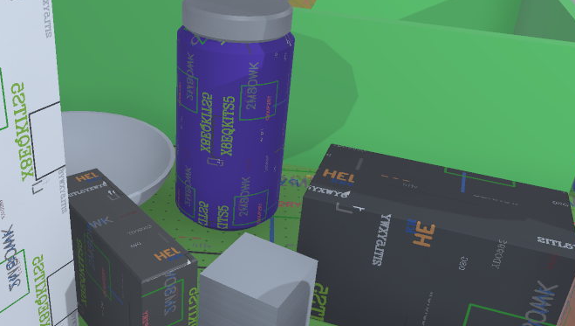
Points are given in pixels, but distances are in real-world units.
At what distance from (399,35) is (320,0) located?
1.005 ft

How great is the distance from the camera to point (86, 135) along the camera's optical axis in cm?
46.8

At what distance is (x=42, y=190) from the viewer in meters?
0.241

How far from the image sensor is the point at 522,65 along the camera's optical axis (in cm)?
43.1

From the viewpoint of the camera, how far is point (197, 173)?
1.272 ft

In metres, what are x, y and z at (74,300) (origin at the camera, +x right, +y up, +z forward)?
(-0.095, -0.061, 0.280)

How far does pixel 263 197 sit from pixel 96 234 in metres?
0.141

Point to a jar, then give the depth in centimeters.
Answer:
(232, 106), 36.1 centimeters

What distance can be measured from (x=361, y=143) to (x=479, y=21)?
308 millimetres

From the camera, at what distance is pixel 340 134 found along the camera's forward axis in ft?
1.566

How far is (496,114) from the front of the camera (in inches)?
17.71

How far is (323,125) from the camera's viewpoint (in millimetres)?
477

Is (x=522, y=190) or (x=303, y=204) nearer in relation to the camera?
(x=303, y=204)

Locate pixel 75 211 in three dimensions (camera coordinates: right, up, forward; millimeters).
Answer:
(-100, -23, 294)

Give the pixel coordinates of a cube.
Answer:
(258, 296)

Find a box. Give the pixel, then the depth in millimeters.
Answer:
[126,268], 263 millimeters

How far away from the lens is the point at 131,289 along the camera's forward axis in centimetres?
26.5

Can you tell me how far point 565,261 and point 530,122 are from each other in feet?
0.591
